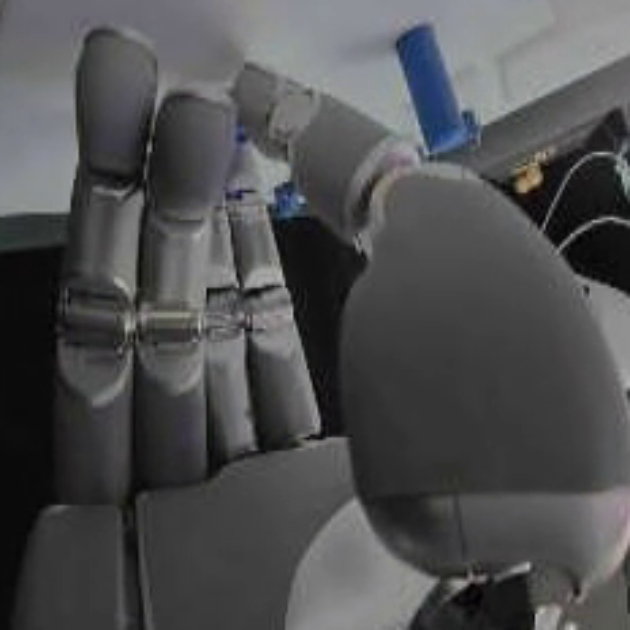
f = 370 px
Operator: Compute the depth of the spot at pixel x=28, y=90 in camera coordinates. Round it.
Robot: 3 inches
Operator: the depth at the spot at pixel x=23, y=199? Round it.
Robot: 6 inches
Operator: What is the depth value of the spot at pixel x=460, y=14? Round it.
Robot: 5 inches
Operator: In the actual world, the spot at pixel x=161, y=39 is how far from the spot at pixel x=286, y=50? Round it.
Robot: 2 inches
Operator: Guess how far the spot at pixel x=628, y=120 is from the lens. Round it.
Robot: 35 inches
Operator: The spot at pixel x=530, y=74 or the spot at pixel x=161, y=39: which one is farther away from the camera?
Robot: the spot at pixel x=530, y=74
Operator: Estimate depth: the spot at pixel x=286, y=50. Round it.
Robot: 5 inches
